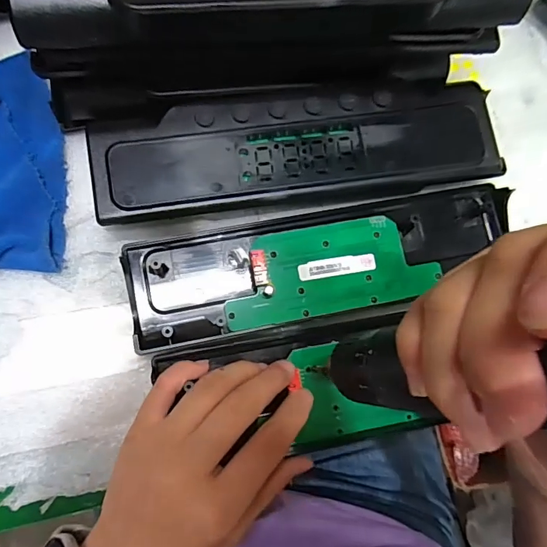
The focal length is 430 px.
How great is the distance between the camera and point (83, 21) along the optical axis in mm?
190

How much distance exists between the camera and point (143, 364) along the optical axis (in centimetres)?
25.1

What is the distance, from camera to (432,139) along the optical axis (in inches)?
10.72

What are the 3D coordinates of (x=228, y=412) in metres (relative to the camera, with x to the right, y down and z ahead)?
(-0.023, 0.068, 0.208)

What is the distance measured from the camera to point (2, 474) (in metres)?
0.233

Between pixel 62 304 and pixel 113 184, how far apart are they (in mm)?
77

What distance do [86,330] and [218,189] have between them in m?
0.114

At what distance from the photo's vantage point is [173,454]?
201 millimetres

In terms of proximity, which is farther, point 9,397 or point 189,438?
point 9,397

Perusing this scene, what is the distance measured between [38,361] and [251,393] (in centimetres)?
12.6

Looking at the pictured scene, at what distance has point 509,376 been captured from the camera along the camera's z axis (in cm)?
10.7

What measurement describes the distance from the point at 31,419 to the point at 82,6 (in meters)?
0.212

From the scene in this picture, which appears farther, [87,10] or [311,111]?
[311,111]

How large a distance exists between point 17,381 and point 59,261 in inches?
2.90

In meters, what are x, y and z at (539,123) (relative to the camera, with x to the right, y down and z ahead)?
(0.187, -0.107, 0.332)

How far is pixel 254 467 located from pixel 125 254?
142 mm

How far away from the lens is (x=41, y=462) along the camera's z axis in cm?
23.7

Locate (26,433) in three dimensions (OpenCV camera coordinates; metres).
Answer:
(-0.141, 0.091, 0.232)

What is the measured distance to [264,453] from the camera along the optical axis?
0.209 m

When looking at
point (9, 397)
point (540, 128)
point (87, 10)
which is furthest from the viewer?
point (540, 128)

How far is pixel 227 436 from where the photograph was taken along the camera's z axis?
204mm

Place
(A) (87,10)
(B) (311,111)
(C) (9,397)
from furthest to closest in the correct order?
(B) (311,111) → (C) (9,397) → (A) (87,10)
